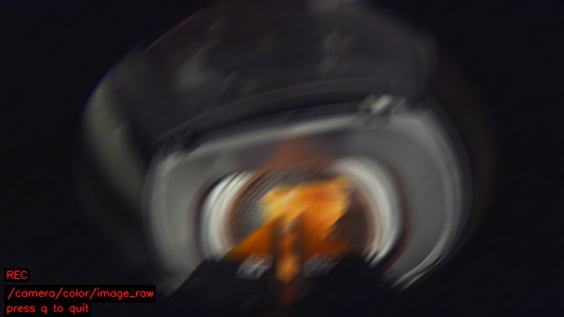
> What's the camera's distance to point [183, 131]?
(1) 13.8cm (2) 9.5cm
(1) 13.8cm
